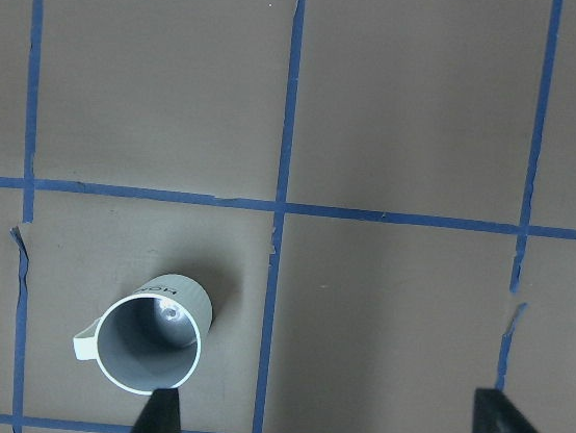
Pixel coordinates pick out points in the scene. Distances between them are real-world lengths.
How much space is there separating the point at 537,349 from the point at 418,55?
312 mm

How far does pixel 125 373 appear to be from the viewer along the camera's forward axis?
1.276 ft

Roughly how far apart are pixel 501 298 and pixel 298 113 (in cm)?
26.9

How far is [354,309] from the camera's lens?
0.473 m

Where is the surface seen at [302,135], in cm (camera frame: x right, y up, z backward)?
(1.3, 7.6, -45.8)

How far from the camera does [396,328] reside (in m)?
0.476

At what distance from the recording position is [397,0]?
0.450 metres

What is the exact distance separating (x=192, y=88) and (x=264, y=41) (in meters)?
0.080

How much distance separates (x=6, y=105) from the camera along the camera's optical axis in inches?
17.67

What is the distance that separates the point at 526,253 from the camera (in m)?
0.473

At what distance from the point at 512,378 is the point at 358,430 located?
6.45 inches

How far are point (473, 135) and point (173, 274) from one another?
1.041 feet

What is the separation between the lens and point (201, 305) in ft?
1.386

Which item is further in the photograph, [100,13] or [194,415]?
[194,415]

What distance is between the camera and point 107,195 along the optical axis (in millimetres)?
458

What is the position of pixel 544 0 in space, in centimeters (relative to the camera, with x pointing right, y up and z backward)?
(23.9, 20.1, -45.4)

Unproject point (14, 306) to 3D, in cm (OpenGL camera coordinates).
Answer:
(-26.6, -8.7, -46.4)

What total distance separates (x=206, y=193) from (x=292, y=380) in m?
0.204

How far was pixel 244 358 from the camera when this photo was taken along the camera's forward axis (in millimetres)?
475
